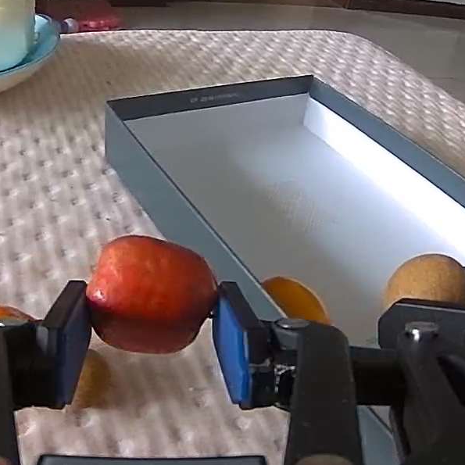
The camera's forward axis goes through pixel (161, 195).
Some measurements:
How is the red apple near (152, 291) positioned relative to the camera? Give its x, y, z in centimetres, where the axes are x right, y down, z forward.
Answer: (0.0, 3.2, 14.0)
